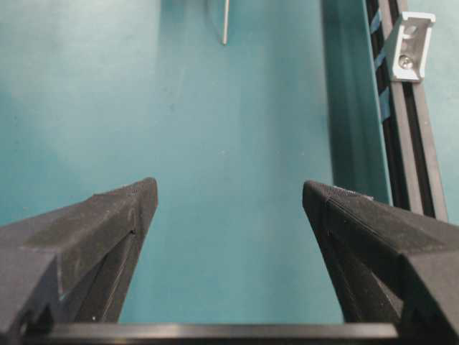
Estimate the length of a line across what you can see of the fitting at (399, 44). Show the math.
Real size ≈ 2.5 cm
Edge pixels: (384, 42), (427, 50)
Size in pixels = sqrt((427 - 384)^2 + (50 - 42)^2) = 44 px
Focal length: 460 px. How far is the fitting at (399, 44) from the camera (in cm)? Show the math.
Depth = focal length * real size / size in pixels = 460 * 2.5 / 44 = 26.1 cm
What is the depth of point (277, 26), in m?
0.324
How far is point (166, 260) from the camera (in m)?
0.247
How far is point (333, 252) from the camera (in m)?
0.139
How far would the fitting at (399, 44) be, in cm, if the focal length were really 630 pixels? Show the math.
Depth = focal length * real size / size in pixels = 630 * 2.5 / 44 = 35.8 cm
